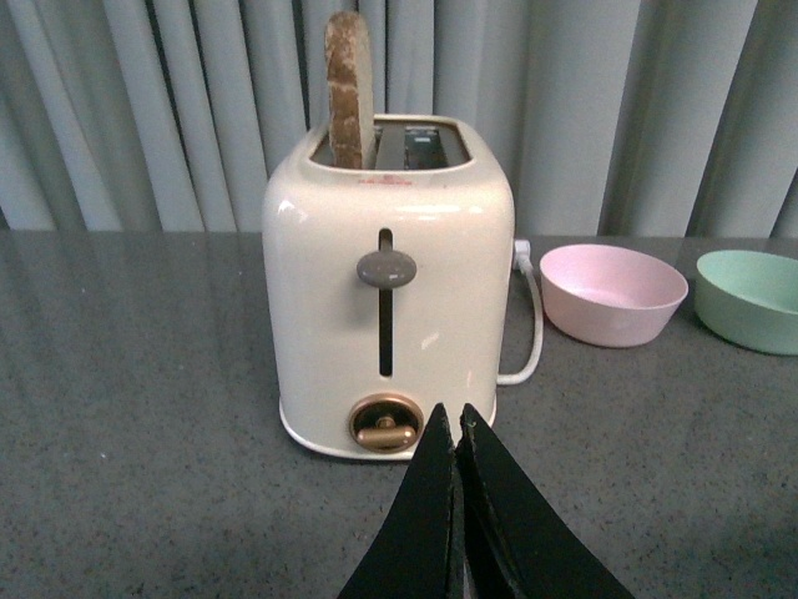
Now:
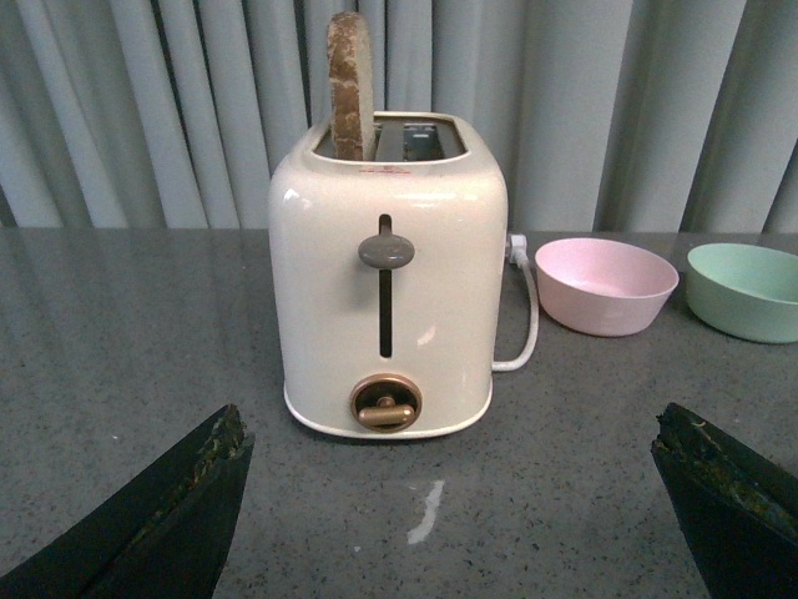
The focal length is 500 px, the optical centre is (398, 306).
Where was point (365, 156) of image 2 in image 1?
[365, 163]
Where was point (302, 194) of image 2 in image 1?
[298, 205]
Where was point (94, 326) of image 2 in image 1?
[85, 335]
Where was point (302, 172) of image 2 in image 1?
[298, 182]
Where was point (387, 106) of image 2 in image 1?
[387, 107]
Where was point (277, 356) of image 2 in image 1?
[273, 368]
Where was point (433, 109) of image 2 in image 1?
[435, 110]
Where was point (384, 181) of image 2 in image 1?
[385, 192]
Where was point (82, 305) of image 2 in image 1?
[74, 312]
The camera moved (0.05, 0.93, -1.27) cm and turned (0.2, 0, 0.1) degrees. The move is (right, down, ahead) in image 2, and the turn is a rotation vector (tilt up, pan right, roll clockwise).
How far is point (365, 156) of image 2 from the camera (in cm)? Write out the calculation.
Match in image 1: (365, 163)
Lens distortion: small
With the camera's turn undone = (365, 163) rotated by (-0.2, 0, -0.1) degrees = (365, 165)
Shift in y = 165 - 156 = 9 px, too small to triangulate
Depth ≈ 30.2 cm
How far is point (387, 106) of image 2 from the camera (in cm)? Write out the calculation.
Match in image 1: (387, 107)
Lens distortion: small
With the camera's turn undone = (387, 107) rotated by (-0.2, 0, -0.1) degrees = (387, 109)
Shift in y = 109 - 106 = 3 px, too small to triangulate
Depth ≈ 53.9 cm
